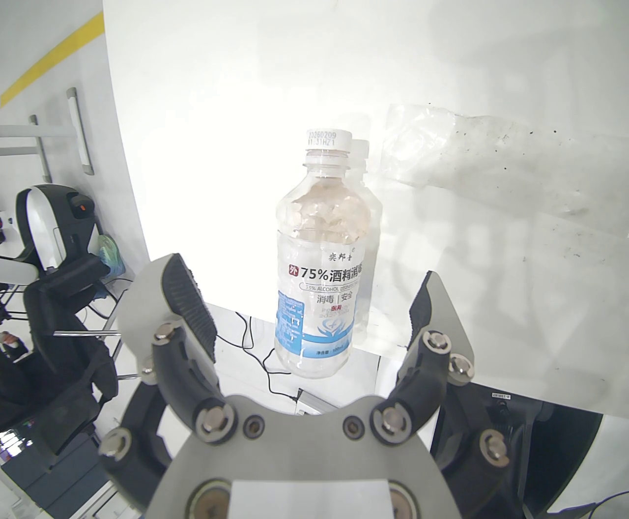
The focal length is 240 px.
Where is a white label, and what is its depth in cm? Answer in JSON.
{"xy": [317, 276], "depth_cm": 15.2}
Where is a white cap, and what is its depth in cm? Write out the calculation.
Location: (335, 139)
Edge pixels: (306, 138), (351, 141)
Size in pixels = √((351 - 306)² + (141 - 138)²) = 45 px
Physical size ≈ 2.8 cm
Distance = focal length · physical size / size in pixels = 240 · 2.8 / 45 = 14.9 cm
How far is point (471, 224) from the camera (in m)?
0.156
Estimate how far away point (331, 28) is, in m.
0.152
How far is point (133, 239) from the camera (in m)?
1.386
